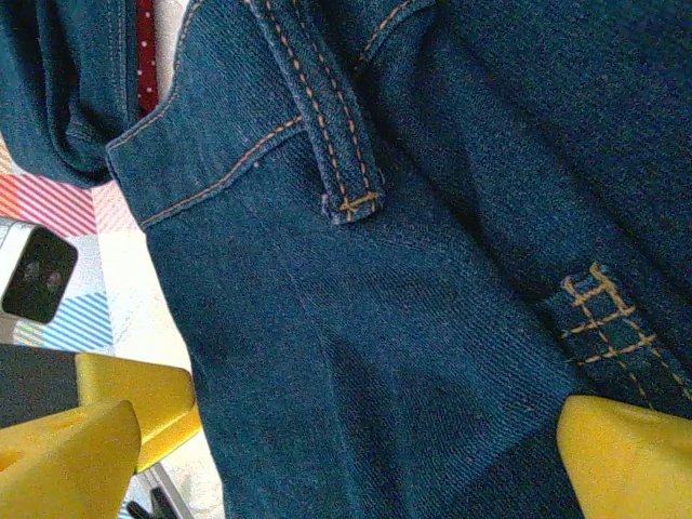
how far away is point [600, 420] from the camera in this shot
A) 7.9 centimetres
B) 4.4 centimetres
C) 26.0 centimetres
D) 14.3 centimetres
A)
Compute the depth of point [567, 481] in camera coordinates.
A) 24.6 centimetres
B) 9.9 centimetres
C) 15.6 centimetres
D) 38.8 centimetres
B)
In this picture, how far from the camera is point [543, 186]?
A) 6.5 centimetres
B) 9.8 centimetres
B)
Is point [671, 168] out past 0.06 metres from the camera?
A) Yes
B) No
A)
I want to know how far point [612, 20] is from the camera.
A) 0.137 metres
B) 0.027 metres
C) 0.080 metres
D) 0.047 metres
C)
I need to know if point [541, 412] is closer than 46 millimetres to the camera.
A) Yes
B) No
B)
